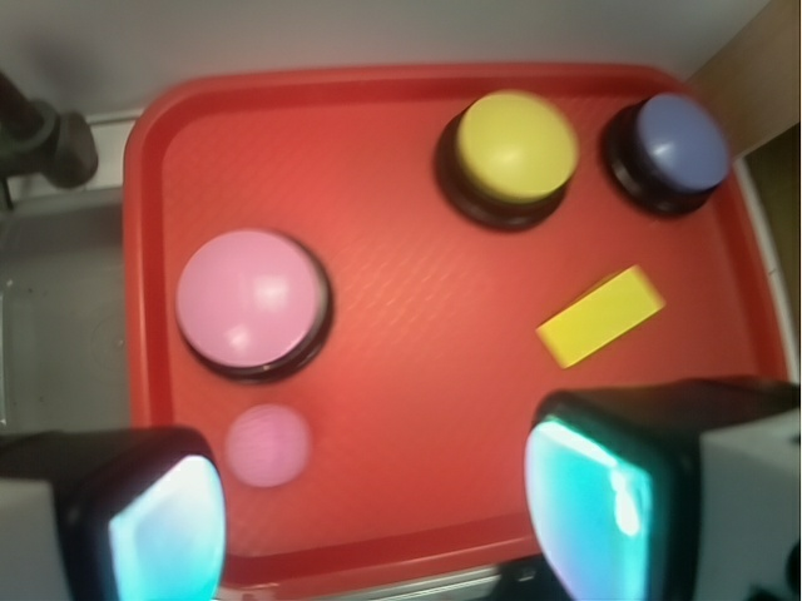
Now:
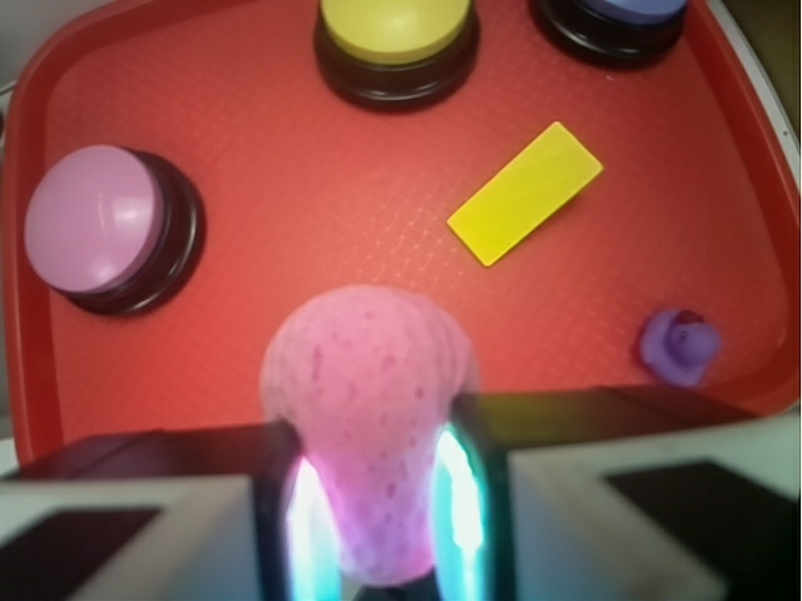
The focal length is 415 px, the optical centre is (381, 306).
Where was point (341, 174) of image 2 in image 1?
[451, 277]
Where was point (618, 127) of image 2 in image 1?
[655, 265]
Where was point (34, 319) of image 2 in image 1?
[160, 379]
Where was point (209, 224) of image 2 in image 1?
[338, 302]
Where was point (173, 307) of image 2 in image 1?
[301, 378]
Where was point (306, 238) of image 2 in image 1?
[421, 329]
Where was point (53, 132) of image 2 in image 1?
[172, 188]
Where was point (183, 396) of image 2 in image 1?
[307, 459]
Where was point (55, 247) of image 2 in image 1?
[212, 322]
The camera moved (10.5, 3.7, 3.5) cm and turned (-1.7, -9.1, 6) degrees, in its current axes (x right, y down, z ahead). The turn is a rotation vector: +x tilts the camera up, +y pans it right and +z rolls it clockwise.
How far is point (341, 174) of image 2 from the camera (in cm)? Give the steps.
In image 1: (451, 277)
Lens distortion: small
Without the rotation = (451, 277) rotated by (1.7, 9.1, -6) degrees = (517, 252)
Shift in x = 517 - 341 = 176 px
Pixels from centre = 517 - 381 = 136 px
Depth = (focal length * move right - pixels from centre * move ahead) / shift = (415 * 10.5 - 136 * 3.5) / 176 = (4357.5 - 476) / 176 = 3881.5 / 176 = 22.1 cm
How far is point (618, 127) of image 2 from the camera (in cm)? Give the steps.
In image 1: (655, 265)
Lens distortion: too large to triangulate
Depth by eye ~ 21.3 cm
